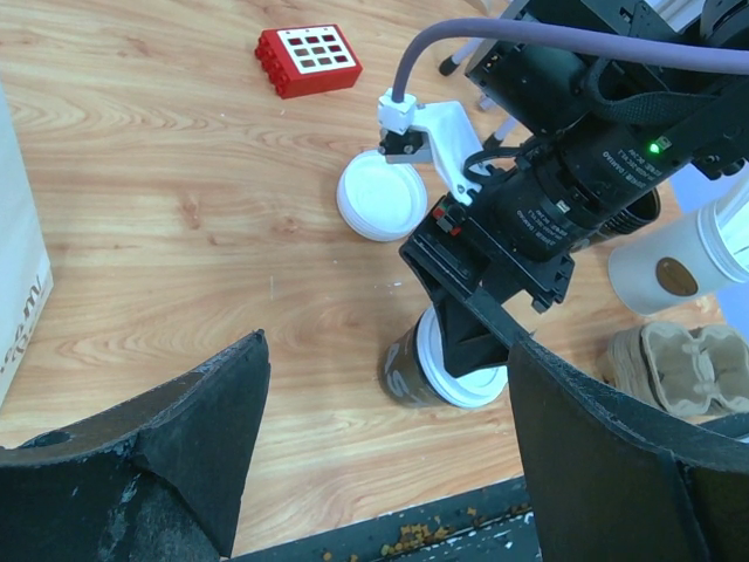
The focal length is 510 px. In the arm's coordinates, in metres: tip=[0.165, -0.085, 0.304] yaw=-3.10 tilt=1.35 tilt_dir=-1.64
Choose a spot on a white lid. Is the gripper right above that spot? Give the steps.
White lid: pixel (382, 198)
Going straight down, the gripper lands at: (219, 452)
Gap right in the picture ≈ 0.121 m
Gap up in the picture ≈ 0.256 m
Picture right, in the arm's axes = (cos(yaw), sin(yaw)) = (cos(-3.10), sin(-3.10)) = (-0.999, -0.042)
Picture up, in the arm's axes = (-sin(yaw), cos(yaw)) = (0.042, -0.999)
Move = gap right × picture right + gap up × picture up = 0.121 × (-0.999, -0.042) + 0.256 × (0.042, -0.999) = (-0.110, -0.261) m
New position = tip + move = (0.165, -0.085) + (-0.110, -0.261) = (0.055, -0.346) m
Distance to move = √((-0.110)² + (-0.261)²) = 0.283 m
Lined up (within 0.02 m)? 0.283 ≥ 0.02, so no
